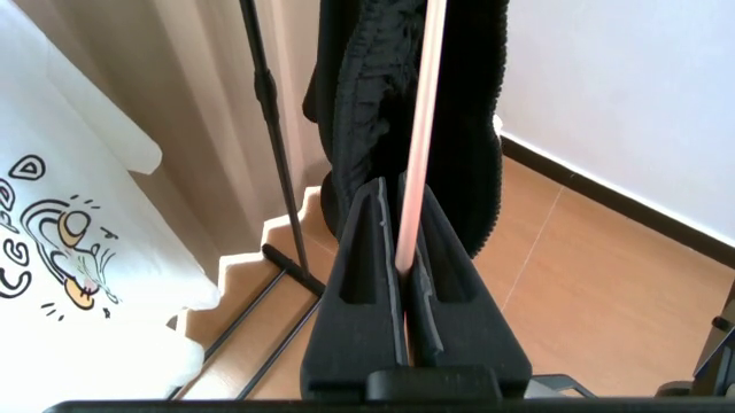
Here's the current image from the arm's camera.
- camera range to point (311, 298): 1.3 metres.
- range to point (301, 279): 1.3 metres.
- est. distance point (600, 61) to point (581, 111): 0.2 metres.
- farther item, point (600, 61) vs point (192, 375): Point (600, 61).
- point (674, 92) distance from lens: 1.2 metres.
